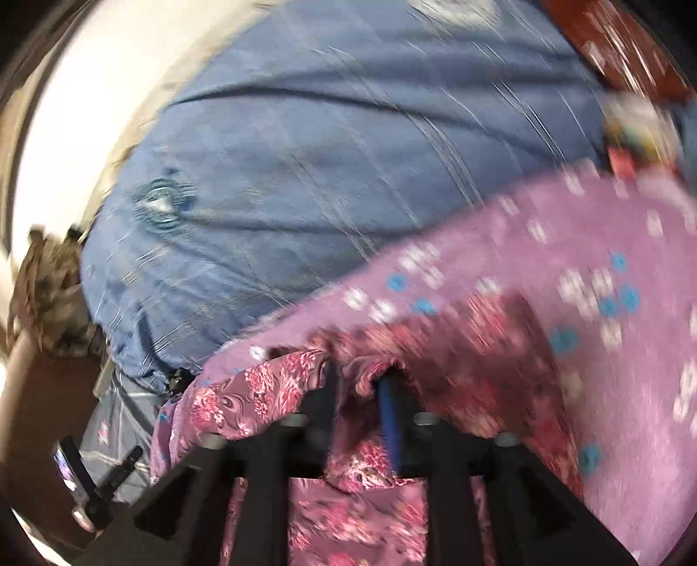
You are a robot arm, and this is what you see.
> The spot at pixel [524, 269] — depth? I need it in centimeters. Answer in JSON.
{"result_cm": 22.3}
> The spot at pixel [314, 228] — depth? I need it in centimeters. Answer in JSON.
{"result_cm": 33.8}
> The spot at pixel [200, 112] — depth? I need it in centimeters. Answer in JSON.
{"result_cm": 28.0}
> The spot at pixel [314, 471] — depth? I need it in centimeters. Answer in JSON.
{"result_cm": 6.9}
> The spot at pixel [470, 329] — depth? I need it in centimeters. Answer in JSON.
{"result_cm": 22.2}
